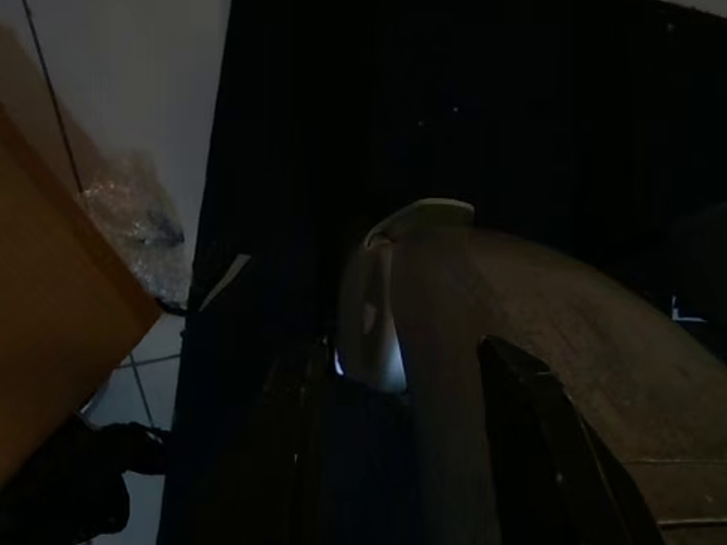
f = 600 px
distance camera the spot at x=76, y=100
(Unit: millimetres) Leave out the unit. 544
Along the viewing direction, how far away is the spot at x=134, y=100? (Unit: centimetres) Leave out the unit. 54.2
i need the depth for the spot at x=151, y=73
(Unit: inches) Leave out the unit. 21.4
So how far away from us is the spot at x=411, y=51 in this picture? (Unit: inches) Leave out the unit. 21.5
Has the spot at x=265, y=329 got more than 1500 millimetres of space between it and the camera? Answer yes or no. no
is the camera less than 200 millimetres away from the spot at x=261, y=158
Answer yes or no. no
